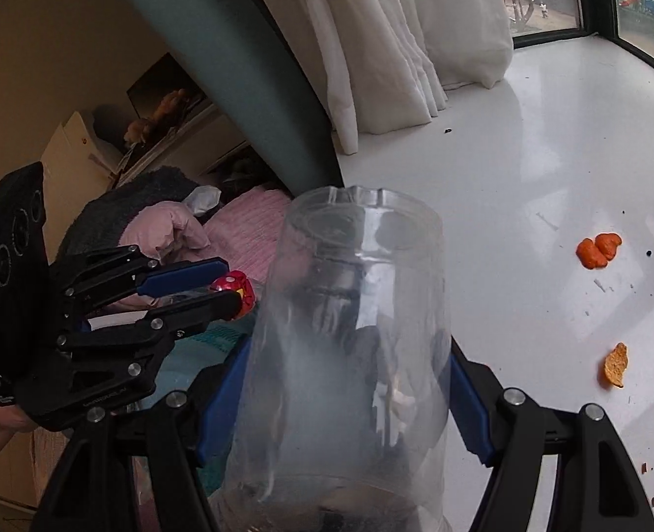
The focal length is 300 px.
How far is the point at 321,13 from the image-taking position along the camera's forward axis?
27.8 cm

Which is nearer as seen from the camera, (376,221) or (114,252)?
(376,221)

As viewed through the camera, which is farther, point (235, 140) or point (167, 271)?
point (235, 140)

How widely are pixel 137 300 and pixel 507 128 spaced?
613mm

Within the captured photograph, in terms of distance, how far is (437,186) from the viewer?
35.6 centimetres

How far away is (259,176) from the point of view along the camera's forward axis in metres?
0.642

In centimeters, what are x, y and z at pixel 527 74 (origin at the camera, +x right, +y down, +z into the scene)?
(36.5, -35.6, 37.8)

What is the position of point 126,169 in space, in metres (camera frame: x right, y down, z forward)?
(-0.575, -0.270, 0.682)

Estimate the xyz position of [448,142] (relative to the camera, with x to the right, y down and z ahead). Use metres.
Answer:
(0.174, -0.179, 0.384)

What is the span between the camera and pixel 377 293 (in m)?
0.076

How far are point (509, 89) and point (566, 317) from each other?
40.4cm

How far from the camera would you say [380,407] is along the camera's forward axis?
6.7cm

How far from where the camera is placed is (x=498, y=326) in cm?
24.4

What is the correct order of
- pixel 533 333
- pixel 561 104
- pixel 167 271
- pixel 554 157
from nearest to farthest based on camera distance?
pixel 167 271 < pixel 533 333 < pixel 554 157 < pixel 561 104

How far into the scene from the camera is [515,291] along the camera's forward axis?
25.0cm

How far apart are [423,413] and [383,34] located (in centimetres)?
39.5

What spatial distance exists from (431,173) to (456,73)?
237mm

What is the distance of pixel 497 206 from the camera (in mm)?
302

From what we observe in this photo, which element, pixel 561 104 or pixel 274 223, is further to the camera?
pixel 274 223

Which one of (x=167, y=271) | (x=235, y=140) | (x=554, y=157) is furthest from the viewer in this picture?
(x=235, y=140)

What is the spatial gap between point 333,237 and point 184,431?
67 mm

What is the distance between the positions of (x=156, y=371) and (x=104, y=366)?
0.089 ft

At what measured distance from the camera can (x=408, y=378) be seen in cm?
7.1
